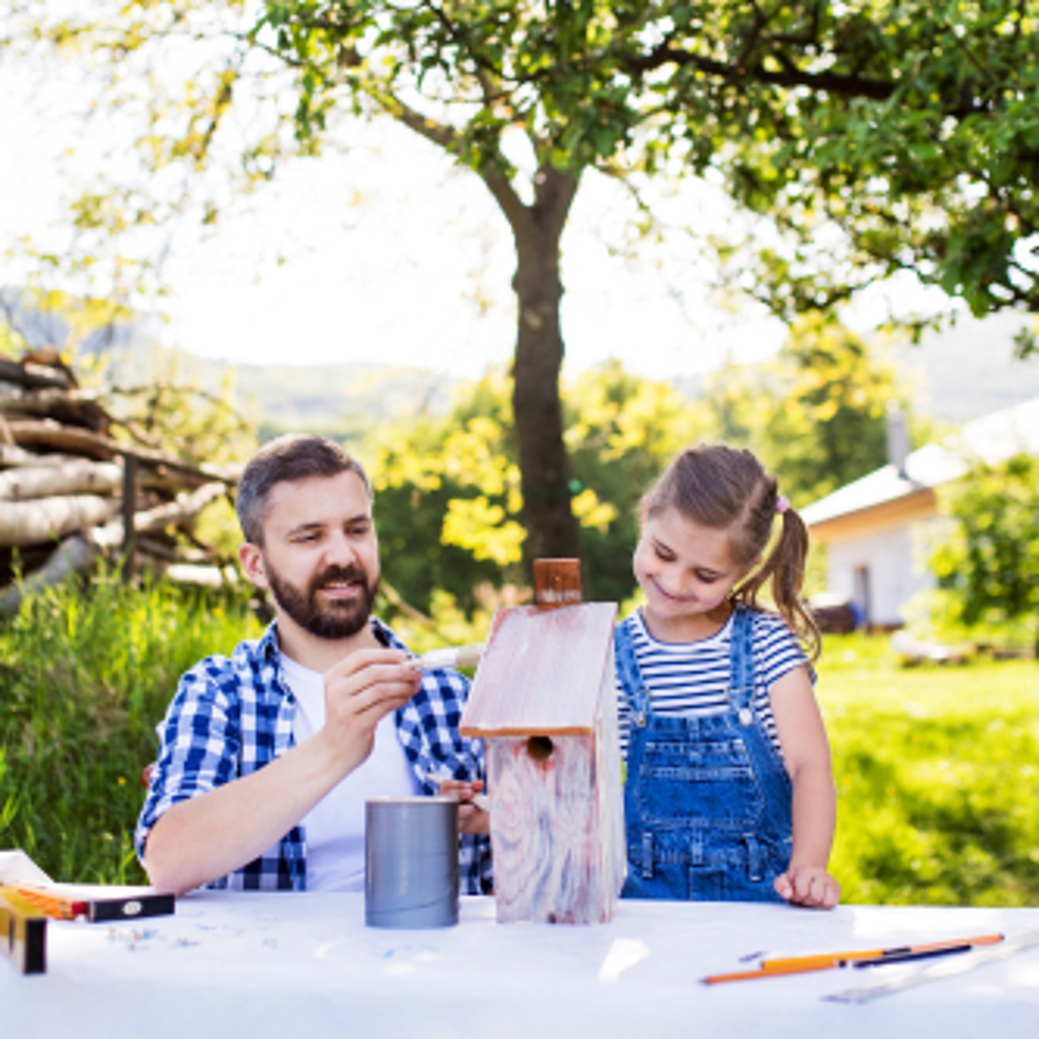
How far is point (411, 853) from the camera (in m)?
1.90
